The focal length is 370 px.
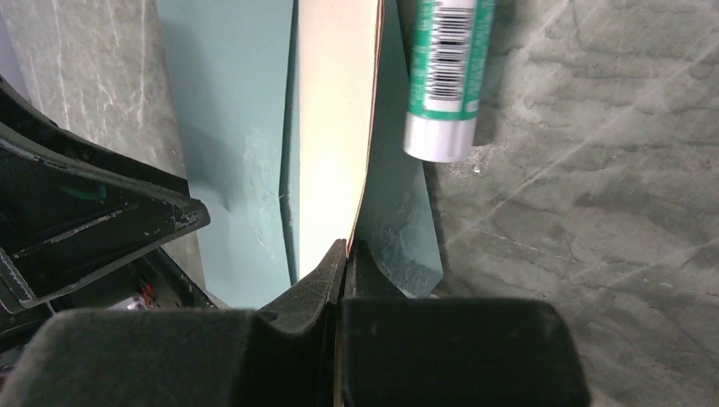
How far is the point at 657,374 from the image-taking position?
101 mm

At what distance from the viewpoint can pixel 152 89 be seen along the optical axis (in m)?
0.235

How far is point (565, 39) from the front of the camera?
0.089 meters

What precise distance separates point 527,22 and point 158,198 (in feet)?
0.584

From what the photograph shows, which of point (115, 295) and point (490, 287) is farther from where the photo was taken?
point (115, 295)

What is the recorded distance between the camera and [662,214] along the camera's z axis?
3.47 inches

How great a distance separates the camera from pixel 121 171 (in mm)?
212

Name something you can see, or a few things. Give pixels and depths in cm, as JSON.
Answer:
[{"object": "green-and-white glue stick", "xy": [445, 76], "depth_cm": 9.7}]

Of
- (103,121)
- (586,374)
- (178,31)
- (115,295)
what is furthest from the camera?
(115,295)

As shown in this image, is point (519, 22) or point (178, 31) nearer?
point (519, 22)

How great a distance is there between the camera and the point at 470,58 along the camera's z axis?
3.72 inches

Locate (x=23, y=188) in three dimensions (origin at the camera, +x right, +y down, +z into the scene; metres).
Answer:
(-0.145, -0.006, 0.153)

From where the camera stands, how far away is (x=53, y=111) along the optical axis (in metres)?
0.404

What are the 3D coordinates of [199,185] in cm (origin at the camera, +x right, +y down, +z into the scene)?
(-10.5, -1.0, 23.2)

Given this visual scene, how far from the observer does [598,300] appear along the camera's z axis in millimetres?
105

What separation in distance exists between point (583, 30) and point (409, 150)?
0.171 feet
